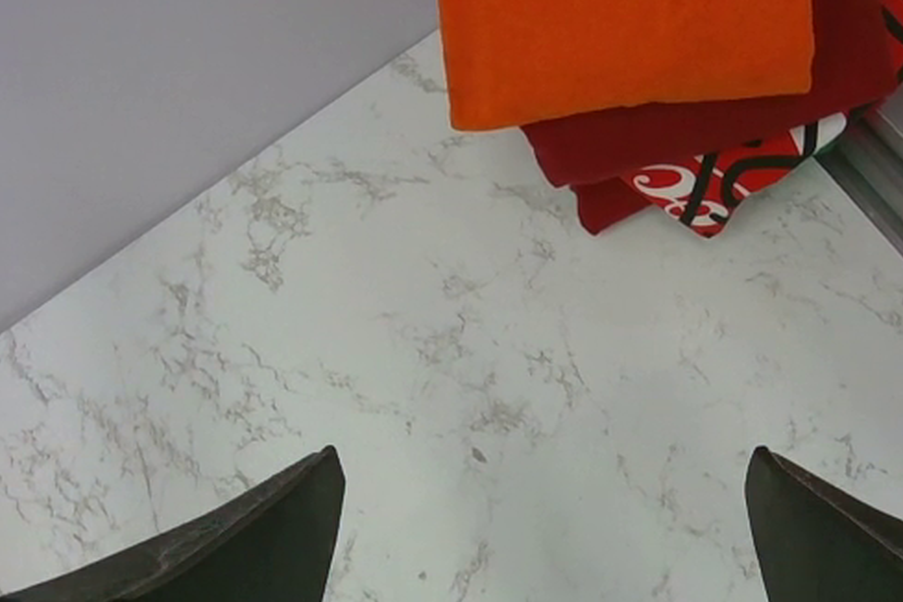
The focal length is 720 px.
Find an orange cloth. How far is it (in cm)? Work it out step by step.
Pixel: (564, 19)
Edge pixels: (442, 28), (811, 28)
Size in the image = 811 − 442 = 369 px
Real size ≈ 17.0 cm
Depth = focal length × real size ÷ size in the image = 720 × 17.0 ÷ 369 = 33.2 cm
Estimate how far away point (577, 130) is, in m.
0.38
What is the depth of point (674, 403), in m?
0.43
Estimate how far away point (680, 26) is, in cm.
31.8
